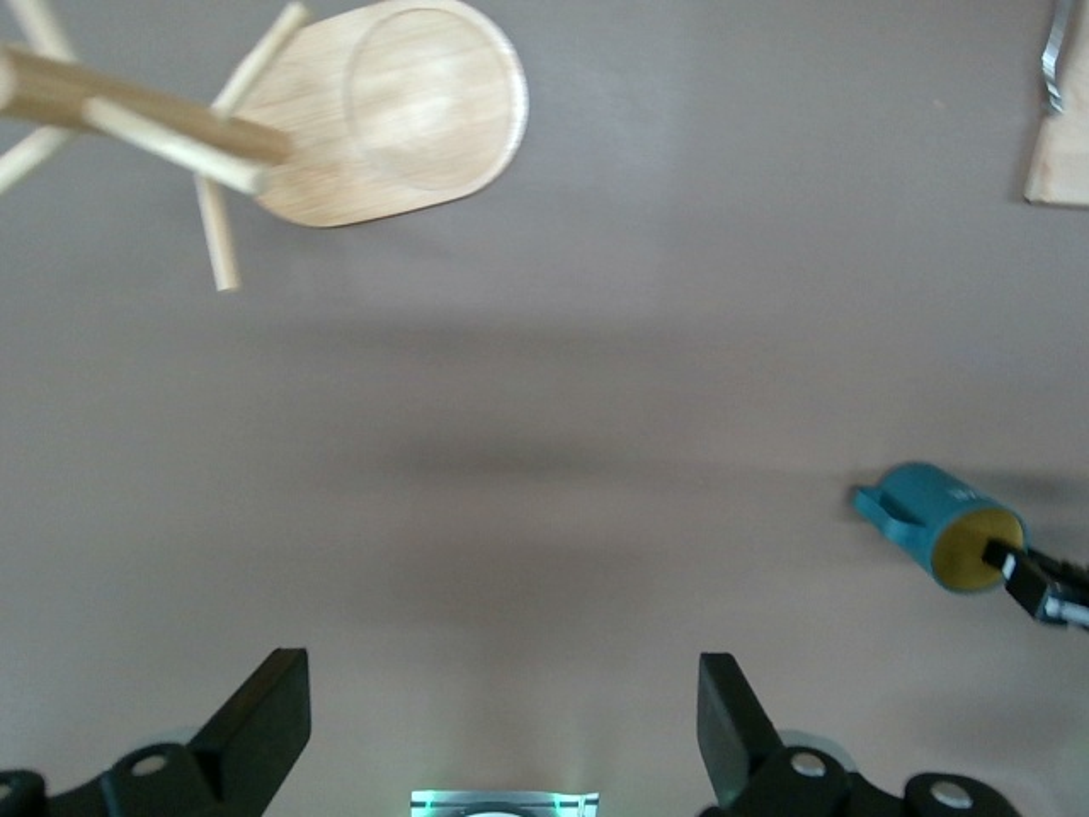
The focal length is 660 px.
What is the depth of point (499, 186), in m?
0.498
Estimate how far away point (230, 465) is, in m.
0.555
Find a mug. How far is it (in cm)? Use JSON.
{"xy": [943, 519], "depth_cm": 51.0}
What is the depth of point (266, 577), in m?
0.590
